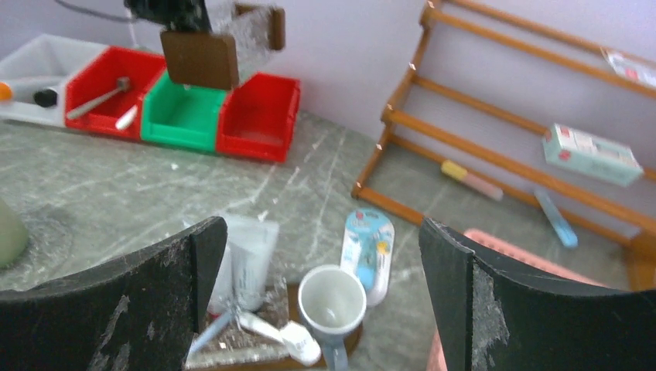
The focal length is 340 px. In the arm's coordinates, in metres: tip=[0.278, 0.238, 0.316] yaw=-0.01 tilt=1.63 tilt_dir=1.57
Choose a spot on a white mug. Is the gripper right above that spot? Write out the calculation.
White mug: at (331, 290)
Going straight down, the gripper lands at: (296, 330)
Error right in the image ~ 0.040 m
Error up in the image ~ 0.080 m
Image right, in the arm's axes = (cos(yaw), sin(yaw)) = (cos(-0.01), sin(-0.01)) = (1.000, -0.010)
Image up, in the arm's axes = (-sin(yaw), cos(yaw)) = (0.010, 1.000)
Move = error right * image right + error up * image up = 0.040 * (1.000, -0.010) + 0.080 * (0.010, 1.000) = (0.041, 0.080) m
Target = tip + move = (0.278, 0.238) + (0.041, 0.080) = (0.319, 0.318) m
Distance to move = sqrt(0.041**2 + 0.080**2) = 0.090 m
Lined up (within 0.02 m)? 0.090 >= 0.02, so no
